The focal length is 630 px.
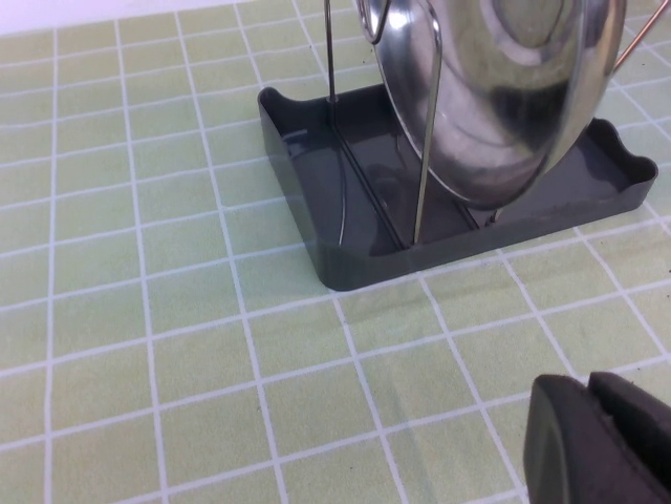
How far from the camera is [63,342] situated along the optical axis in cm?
33.7

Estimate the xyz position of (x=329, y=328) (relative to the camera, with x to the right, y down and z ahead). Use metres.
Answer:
(-0.001, 0.036, 0.336)

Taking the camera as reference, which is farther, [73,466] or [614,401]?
[73,466]

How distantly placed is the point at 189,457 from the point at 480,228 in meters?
0.19

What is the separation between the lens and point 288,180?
0.38 m

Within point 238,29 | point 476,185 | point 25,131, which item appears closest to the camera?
point 476,185

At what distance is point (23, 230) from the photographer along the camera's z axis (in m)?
0.39

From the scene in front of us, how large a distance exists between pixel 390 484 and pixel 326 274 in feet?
0.38

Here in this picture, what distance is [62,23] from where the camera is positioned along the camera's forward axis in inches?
21.73

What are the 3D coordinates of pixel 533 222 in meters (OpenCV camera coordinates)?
(0.114, -0.022, 0.361)

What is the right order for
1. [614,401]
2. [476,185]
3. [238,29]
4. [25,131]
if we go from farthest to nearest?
1. [238,29]
2. [25,131]
3. [476,185]
4. [614,401]

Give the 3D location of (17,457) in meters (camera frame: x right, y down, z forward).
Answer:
(-0.146, 0.091, 0.296)

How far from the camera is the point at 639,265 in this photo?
1.170 feet

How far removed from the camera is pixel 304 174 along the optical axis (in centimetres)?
41.8

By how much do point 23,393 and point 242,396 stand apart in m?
0.11

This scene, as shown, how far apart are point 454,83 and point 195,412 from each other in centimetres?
21.9

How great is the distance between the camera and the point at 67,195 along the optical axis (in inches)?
16.27

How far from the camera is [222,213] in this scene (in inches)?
15.63

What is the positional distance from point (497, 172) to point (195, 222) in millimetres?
185

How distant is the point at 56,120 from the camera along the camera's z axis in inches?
18.41

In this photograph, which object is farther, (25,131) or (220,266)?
(25,131)

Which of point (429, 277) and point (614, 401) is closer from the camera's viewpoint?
point (614, 401)

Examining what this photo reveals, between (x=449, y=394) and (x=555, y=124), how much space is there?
0.439ft
